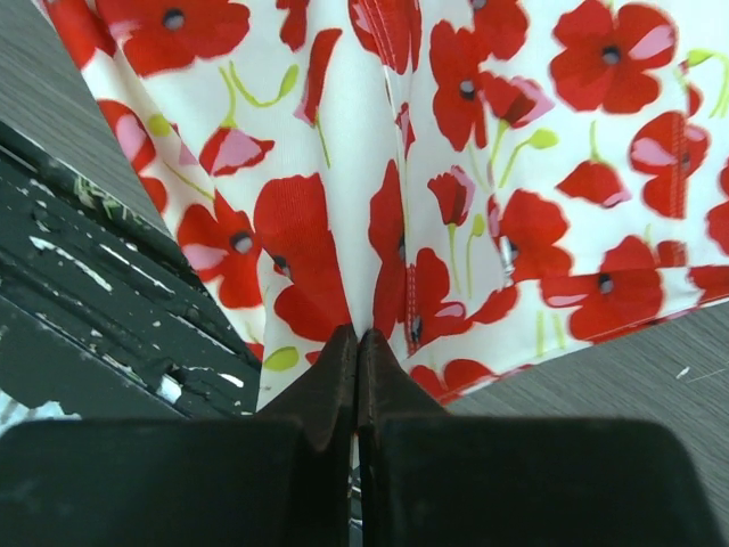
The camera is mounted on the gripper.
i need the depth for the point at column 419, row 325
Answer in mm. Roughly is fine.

Looks like 242mm.

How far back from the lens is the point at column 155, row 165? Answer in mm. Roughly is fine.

The depth is 230mm.

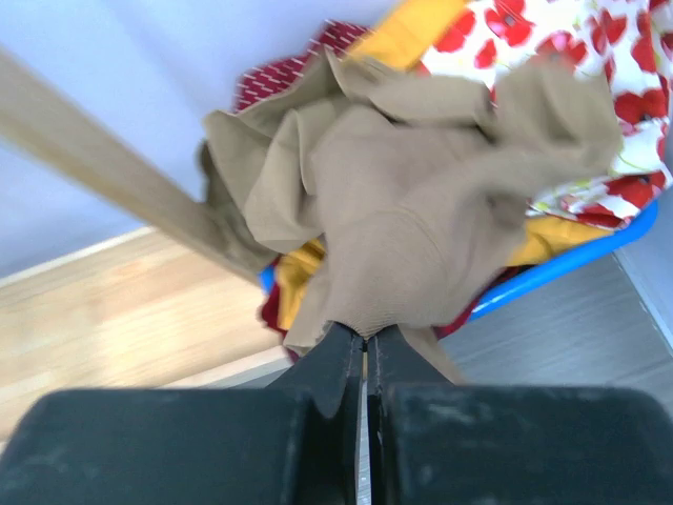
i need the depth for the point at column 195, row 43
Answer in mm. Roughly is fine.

Looks like 477mm.

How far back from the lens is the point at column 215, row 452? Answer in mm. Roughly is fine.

The depth is 31mm.

